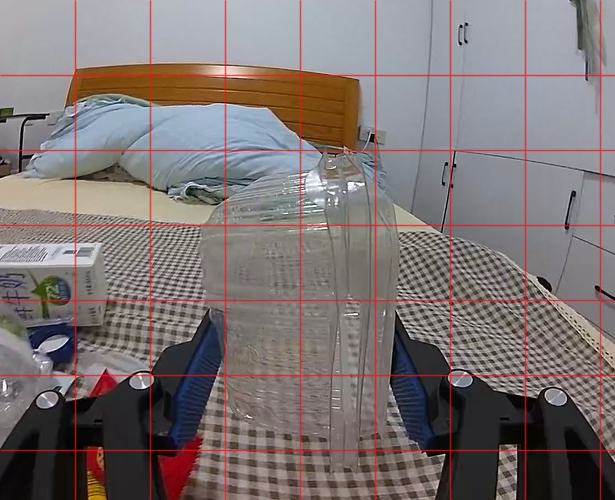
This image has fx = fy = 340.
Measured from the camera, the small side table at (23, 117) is 1.29 metres away.
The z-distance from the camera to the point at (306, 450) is 0.21 metres.
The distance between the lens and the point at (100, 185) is 1.08 metres.
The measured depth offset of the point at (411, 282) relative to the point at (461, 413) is 0.45 metres.
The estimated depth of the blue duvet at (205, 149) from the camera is 0.97 metres.
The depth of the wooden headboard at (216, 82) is 1.65 metres.
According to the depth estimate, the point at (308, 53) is 1.72 metres from the camera.
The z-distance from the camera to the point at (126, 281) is 0.42 metres.
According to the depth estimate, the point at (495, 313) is 0.41 metres from the camera.
